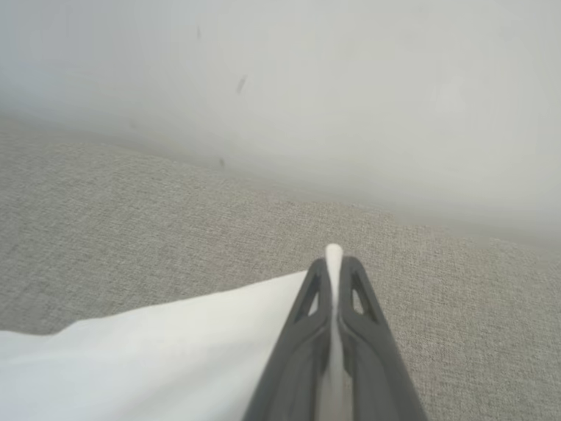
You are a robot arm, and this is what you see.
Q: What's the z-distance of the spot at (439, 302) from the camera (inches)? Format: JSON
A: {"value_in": 6.6}
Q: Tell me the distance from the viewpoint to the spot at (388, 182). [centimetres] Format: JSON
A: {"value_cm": 34.4}
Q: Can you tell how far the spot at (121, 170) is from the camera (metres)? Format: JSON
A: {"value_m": 0.256}
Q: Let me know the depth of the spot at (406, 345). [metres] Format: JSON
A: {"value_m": 0.148}
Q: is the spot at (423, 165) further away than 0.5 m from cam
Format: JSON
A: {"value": false}
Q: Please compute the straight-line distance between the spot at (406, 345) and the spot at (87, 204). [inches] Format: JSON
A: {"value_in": 7.5}
